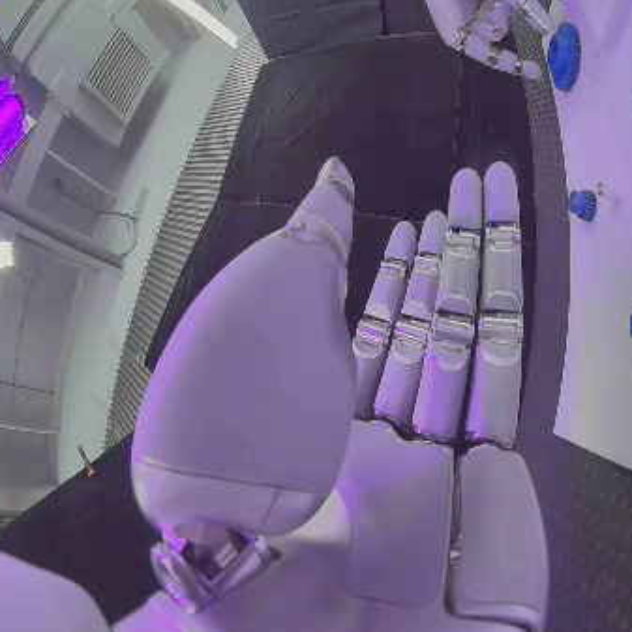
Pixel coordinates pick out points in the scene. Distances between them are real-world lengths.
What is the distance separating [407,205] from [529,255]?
0.395 meters

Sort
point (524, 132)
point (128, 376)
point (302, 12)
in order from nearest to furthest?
point (524, 132) → point (302, 12) → point (128, 376)

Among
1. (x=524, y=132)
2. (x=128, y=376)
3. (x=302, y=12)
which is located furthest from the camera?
(x=128, y=376)

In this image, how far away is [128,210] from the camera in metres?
1.591

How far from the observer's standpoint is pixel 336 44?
3.050 feet

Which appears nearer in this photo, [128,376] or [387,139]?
[387,139]

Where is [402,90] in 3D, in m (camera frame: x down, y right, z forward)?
(-0.674, 0.331, 0.772)

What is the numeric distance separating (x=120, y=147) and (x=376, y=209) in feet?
7.703

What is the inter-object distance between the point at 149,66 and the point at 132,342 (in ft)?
6.036

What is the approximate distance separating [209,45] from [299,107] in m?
1.536

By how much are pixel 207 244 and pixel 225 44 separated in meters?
1.310

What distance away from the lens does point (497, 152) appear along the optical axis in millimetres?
615

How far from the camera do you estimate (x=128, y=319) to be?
1420 mm

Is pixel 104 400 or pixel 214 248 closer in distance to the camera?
pixel 214 248

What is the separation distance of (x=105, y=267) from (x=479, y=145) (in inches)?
90.66

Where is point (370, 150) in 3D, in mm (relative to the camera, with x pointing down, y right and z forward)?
(-463, 193, 803)

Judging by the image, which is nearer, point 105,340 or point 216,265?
point 216,265

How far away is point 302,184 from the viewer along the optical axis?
90.3 cm

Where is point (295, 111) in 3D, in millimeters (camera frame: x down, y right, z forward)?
(-711, -93, 958)

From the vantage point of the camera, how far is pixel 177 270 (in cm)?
122.6

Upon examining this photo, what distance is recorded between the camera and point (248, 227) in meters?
0.995

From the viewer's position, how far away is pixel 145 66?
4.689 ft

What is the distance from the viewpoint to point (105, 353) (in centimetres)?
148.0
